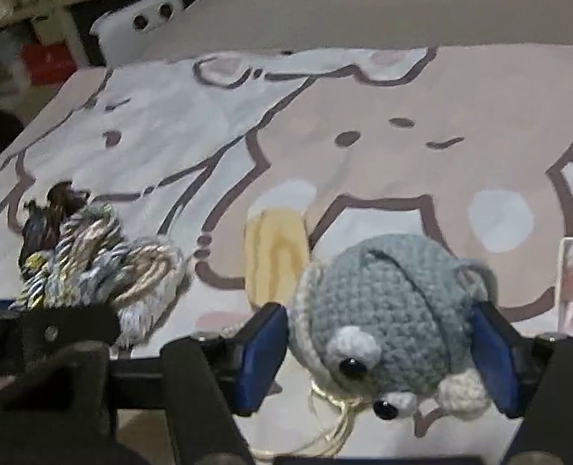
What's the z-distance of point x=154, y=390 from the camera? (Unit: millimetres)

95 millimetres.

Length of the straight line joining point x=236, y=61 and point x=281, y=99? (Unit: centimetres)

13 centimetres.

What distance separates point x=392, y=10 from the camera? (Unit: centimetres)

69 centimetres.

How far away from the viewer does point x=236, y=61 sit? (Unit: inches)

25 inches.

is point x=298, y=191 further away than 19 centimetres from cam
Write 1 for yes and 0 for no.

1

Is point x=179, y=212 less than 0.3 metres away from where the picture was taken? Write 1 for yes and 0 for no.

0

